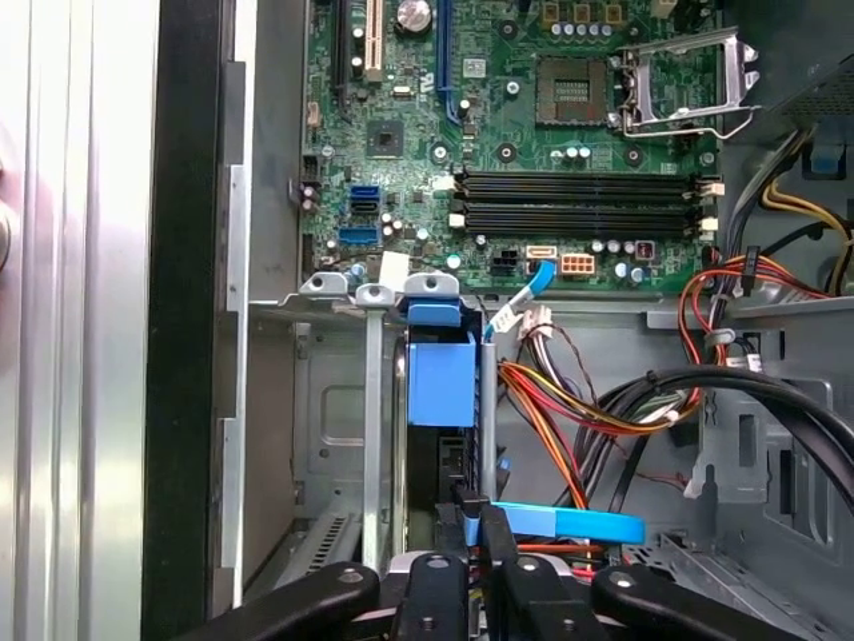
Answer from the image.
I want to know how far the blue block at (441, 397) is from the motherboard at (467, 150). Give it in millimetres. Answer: 194 millimetres
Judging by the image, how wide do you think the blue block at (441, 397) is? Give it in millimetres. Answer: 21 millimetres
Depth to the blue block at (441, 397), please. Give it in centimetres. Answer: 16.8 centimetres
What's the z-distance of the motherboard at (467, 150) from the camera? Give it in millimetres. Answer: 313 millimetres
